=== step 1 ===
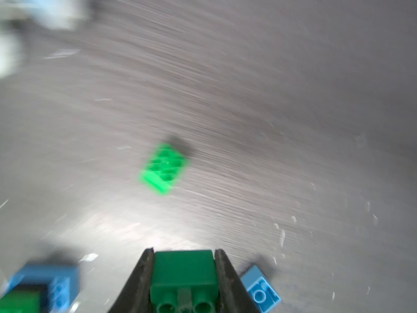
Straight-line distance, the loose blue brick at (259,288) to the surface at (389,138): 214 millimeters.
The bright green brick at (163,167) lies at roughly 172 millimeters from the camera.
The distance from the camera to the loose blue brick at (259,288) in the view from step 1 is 194 millimeters.
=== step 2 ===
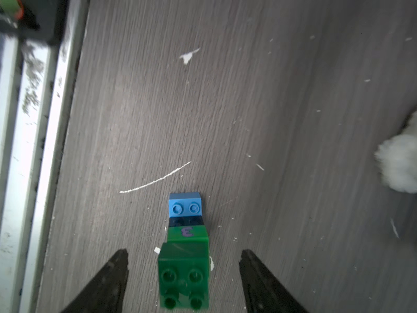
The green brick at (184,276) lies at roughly 108 millimeters from the camera.
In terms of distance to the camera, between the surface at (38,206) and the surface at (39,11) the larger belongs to the surface at (38,206).
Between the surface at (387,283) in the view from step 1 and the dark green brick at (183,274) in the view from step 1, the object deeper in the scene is the surface at (387,283) in the view from step 1.
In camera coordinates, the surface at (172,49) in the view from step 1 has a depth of 187 millimeters.
